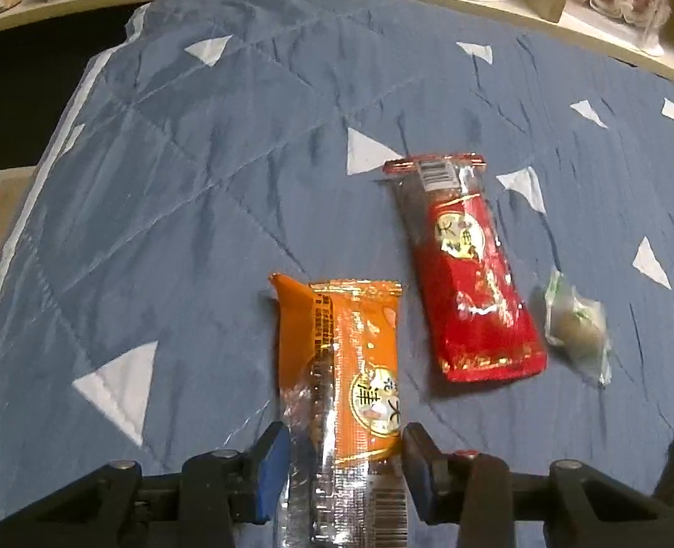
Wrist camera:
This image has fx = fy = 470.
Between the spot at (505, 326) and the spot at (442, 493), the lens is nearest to the spot at (442, 493).
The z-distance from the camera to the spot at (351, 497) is 130 millimeters.
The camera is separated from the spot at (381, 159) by 268 millimeters.
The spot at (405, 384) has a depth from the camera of 196 millimeters.
